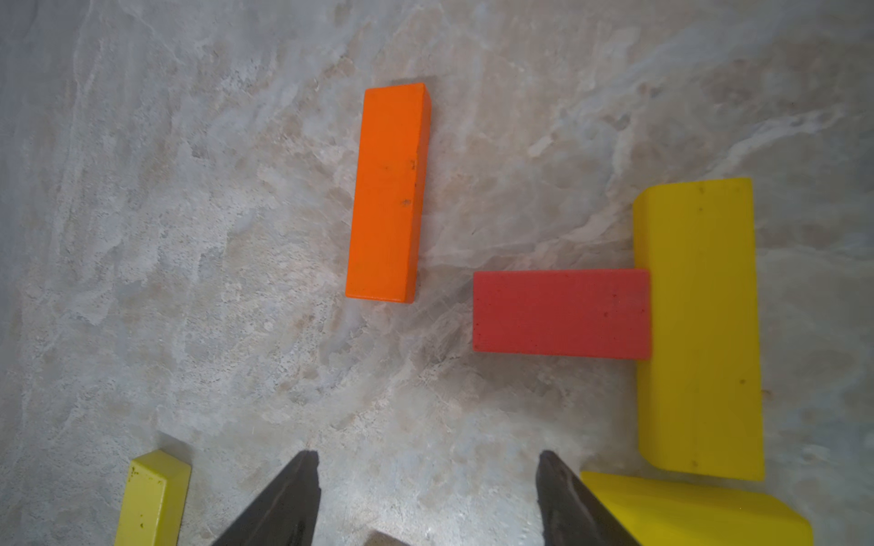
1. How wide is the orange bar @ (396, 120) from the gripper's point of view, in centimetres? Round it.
3 cm
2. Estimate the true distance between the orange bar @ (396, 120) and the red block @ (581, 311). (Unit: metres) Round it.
0.11 m
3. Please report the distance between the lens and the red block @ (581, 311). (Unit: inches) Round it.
5 in
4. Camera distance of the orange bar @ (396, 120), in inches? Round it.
5 in
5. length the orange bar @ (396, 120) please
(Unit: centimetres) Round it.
9 cm
